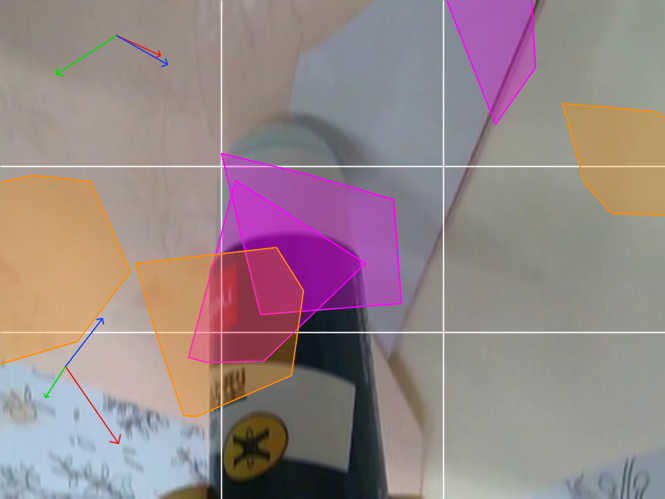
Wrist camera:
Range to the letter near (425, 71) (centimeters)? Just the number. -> 10.9
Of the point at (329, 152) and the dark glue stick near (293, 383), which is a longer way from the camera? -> point at (329, 152)
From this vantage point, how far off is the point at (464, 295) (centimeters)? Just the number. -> 12.5
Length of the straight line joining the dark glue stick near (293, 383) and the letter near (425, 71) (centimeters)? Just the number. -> 5.8
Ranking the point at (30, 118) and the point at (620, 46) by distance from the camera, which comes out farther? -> point at (30, 118)
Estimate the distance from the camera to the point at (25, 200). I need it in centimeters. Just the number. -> 13.7
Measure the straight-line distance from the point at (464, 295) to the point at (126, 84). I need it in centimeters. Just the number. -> 7.6
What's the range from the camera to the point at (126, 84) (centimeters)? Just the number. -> 12.1
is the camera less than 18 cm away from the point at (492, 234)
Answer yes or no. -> yes
